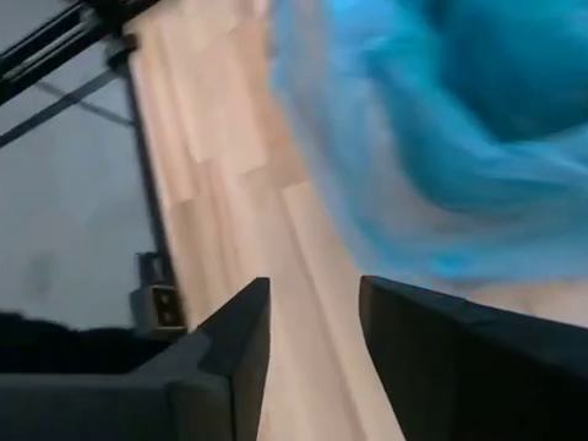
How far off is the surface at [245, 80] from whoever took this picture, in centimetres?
Estimated at 46.2 cm.

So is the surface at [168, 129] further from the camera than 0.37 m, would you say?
Yes

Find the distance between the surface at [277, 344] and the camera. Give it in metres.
0.369 m or so.

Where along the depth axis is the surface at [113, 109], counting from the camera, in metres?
Somewhere near 1.666 m.

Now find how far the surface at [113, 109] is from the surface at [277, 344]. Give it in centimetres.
They're about 161.5 cm apart.

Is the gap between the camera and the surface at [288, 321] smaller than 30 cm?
No

